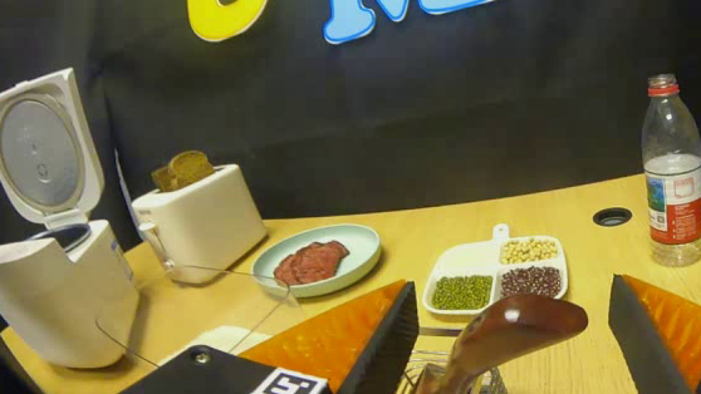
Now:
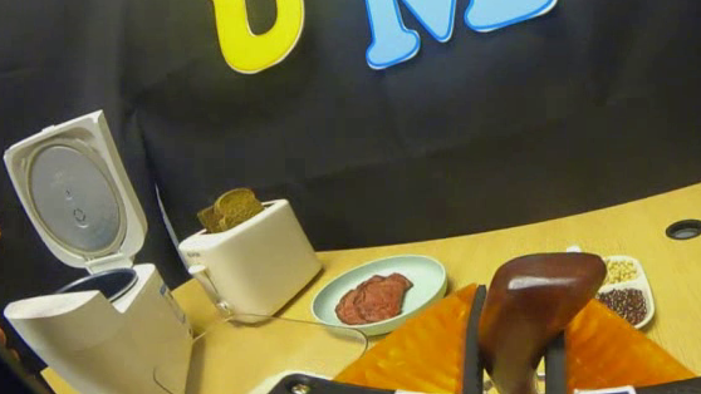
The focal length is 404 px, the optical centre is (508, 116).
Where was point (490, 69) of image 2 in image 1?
[439, 51]
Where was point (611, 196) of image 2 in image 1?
[544, 180]
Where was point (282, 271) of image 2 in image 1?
[227, 234]
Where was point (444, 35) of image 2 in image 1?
[398, 15]
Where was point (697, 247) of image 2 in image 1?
[620, 234]
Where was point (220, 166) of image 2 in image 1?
[178, 127]
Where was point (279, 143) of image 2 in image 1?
[236, 112]
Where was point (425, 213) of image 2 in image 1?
[366, 187]
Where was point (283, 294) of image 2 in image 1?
[227, 257]
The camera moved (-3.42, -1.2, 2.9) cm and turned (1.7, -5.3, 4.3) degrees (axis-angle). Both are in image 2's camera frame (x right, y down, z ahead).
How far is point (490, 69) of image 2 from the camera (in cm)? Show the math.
In image 1: (439, 51)
Lens distortion: too large to triangulate
Depth ≈ 62.0 cm
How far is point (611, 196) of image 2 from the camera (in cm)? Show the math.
In image 1: (544, 180)
Lens distortion: too large to triangulate
Depth ≈ 62.3 cm
